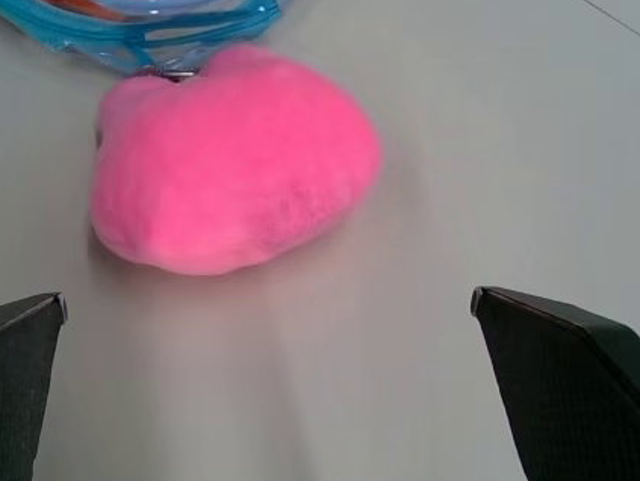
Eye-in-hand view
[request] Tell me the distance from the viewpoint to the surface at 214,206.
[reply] Roughly 16.8cm
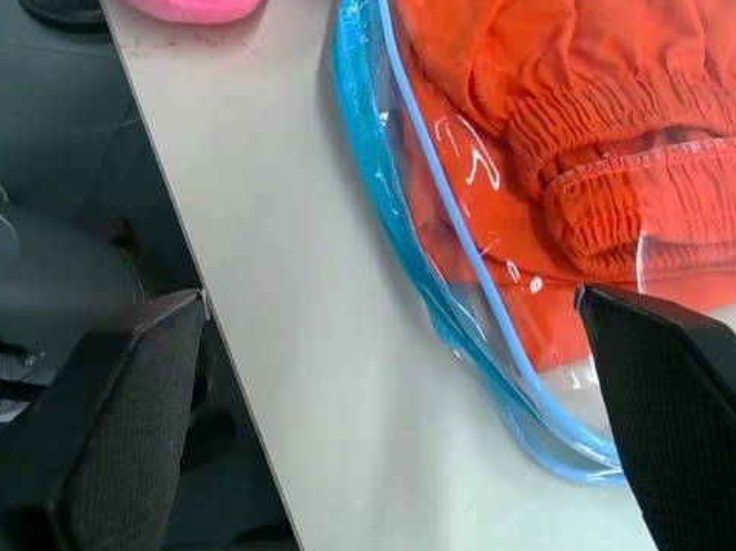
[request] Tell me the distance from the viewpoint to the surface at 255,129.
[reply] Roughly 23.9cm
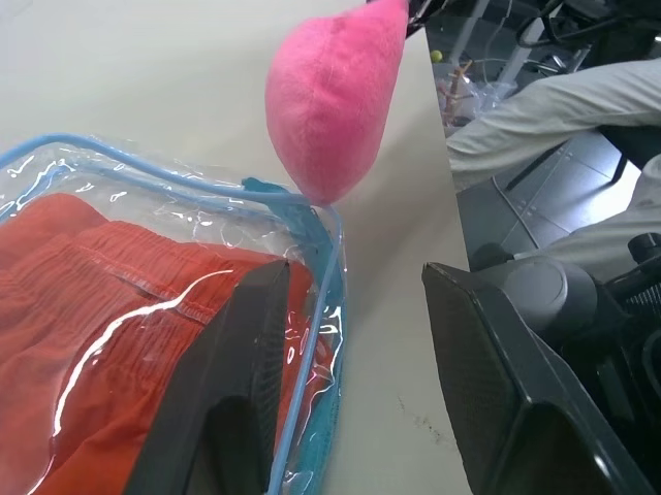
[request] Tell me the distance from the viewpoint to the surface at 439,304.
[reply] Roughly 9.4cm
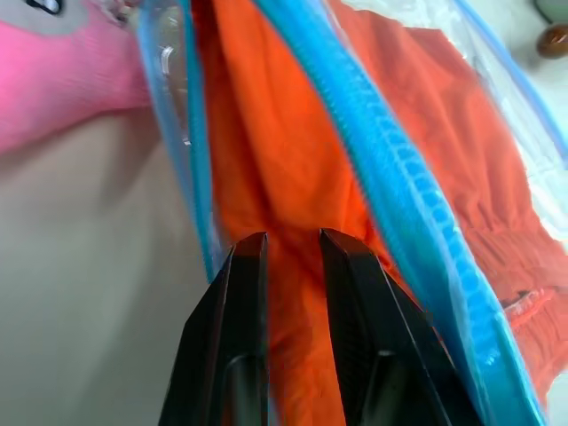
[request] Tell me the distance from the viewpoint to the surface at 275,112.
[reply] Roughly 10.6cm
